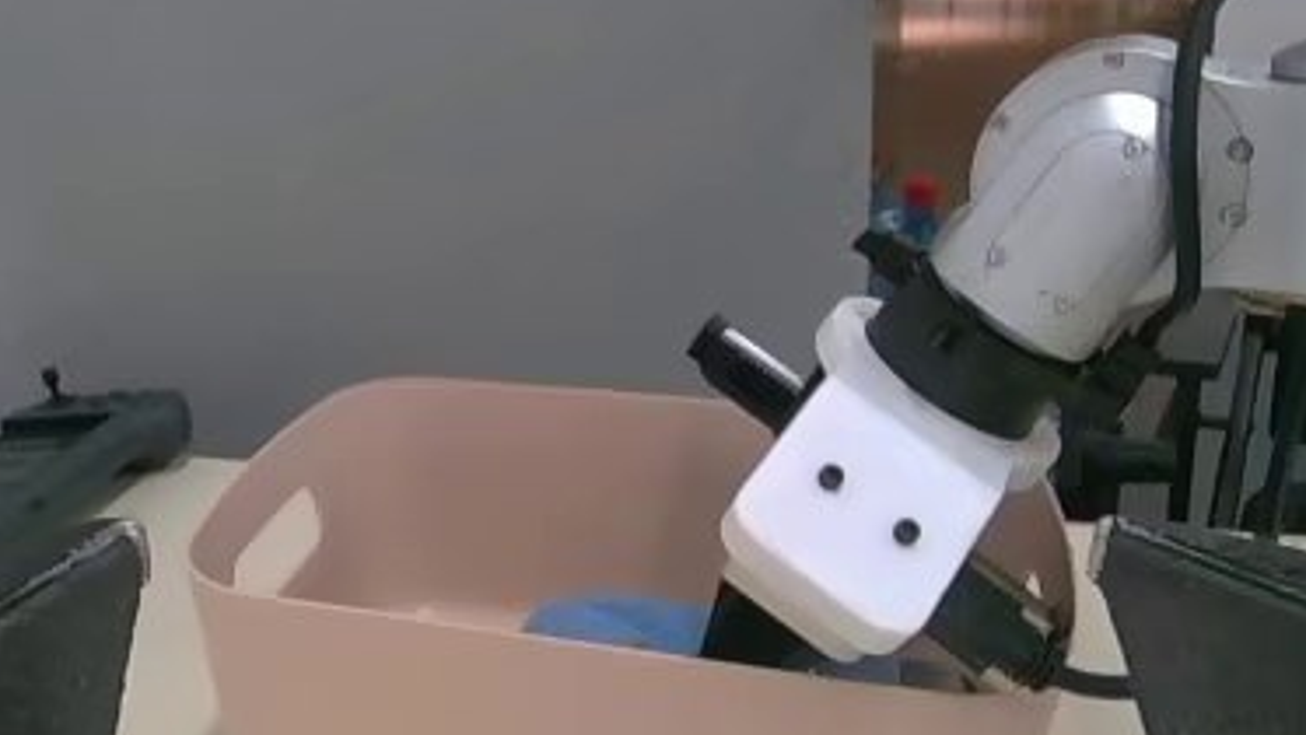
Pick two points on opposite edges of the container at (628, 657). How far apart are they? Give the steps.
Actual size ≈ 22.6 cm
Endpoints: (192, 579), (1044, 732)
Apparent size = √((1044 - 192)² + (732 - 579)²) = 866 px
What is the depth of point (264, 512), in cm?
47.6
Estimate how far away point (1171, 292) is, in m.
0.313
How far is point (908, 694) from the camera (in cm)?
33.0
